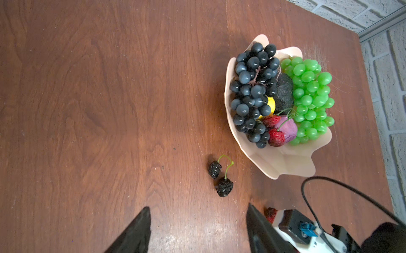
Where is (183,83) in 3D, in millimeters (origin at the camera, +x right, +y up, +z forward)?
(-31, 83, 269)

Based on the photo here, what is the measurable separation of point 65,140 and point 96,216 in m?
0.11

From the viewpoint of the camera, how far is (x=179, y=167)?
0.24 meters

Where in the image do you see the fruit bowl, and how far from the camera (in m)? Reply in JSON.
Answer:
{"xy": [285, 161], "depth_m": 0.272}

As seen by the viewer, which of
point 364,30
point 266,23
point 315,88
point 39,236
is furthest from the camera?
point 364,30

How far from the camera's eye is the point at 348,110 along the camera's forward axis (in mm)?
449

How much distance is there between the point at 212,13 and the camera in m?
0.32

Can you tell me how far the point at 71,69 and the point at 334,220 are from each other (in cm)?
61.6

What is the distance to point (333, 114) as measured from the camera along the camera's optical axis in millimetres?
419

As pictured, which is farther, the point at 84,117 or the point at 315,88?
the point at 315,88

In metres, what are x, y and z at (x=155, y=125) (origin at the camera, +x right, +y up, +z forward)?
(-0.074, 0.009, 0.240)

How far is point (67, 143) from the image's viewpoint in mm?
197

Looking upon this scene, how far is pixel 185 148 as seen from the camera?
251mm

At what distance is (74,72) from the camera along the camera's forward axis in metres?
0.21

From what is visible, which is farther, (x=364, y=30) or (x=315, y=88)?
(x=364, y=30)

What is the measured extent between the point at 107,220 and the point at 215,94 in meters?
0.26

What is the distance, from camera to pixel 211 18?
0.32 metres

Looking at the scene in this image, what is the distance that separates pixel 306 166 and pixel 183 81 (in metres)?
0.27
